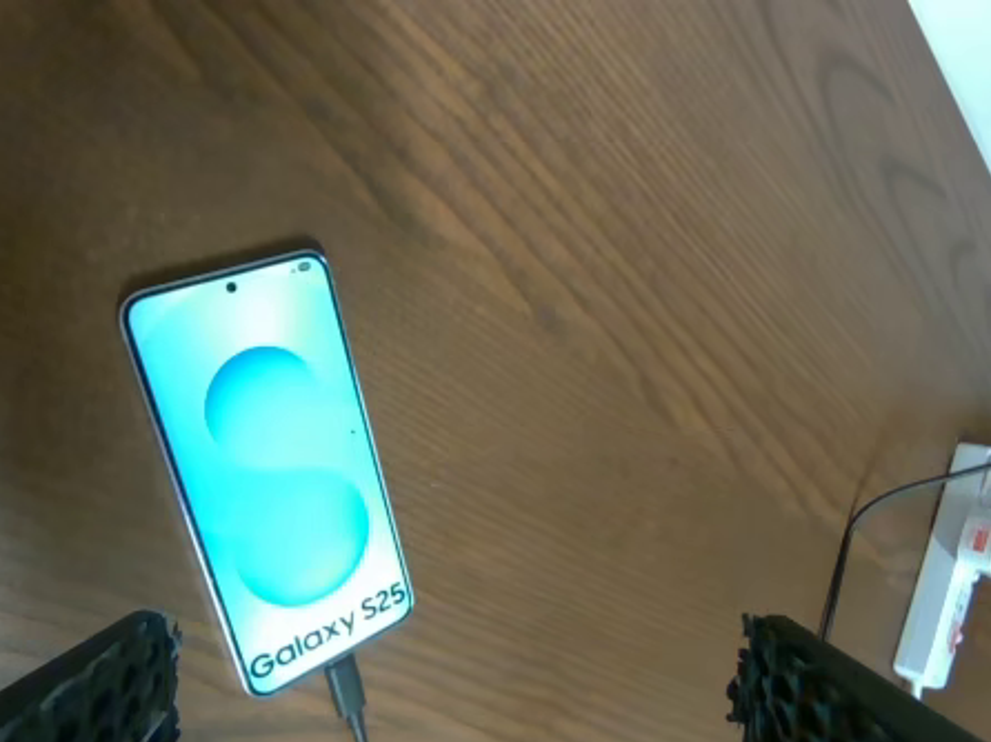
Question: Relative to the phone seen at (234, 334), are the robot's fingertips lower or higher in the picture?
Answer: The robot's fingertips are lower in the picture.

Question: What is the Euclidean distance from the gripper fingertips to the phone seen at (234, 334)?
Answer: It's 6.3 inches.

